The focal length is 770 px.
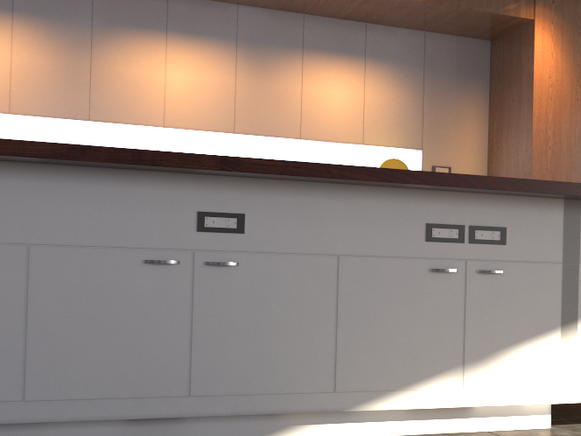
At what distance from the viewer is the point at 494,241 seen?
2.93m

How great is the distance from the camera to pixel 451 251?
2874mm

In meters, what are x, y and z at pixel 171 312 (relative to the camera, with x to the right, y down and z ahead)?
(-0.39, 0.31, 2.53)

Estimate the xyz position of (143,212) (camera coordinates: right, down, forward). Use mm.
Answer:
(-477, -18, 2516)

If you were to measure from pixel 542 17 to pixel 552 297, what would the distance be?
3221 mm

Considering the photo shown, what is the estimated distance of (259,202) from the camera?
2643 millimetres

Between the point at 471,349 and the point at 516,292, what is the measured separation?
0.95 ft

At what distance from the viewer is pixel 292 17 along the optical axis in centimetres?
558

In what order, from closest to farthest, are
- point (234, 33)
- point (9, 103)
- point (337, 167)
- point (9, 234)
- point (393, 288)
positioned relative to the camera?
1. point (9, 234)
2. point (337, 167)
3. point (393, 288)
4. point (9, 103)
5. point (234, 33)

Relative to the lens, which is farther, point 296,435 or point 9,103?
point 9,103

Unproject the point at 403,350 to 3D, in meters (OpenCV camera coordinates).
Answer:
(0.41, 0.48, 2.79)

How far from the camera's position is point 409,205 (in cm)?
283

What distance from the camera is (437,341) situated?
284 centimetres

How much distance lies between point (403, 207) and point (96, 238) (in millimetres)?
1092

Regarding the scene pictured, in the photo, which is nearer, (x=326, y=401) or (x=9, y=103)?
(x=326, y=401)

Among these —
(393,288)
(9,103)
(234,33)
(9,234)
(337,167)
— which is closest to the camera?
(9,234)

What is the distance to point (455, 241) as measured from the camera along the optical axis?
2.88 m

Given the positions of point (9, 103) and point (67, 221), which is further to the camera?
point (9, 103)

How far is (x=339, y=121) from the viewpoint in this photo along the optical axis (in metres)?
5.66

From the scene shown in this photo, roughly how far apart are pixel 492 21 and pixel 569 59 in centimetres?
62

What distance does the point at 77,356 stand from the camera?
2422mm

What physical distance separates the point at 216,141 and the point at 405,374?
10.4 ft

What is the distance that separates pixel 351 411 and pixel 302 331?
342 mm
